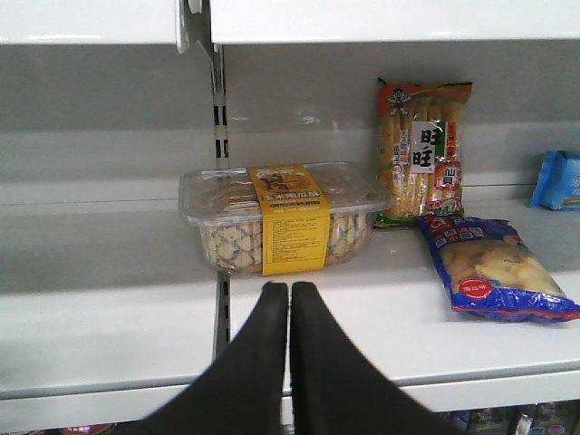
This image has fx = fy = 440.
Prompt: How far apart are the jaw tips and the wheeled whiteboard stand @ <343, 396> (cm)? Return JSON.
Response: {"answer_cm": 5.4}

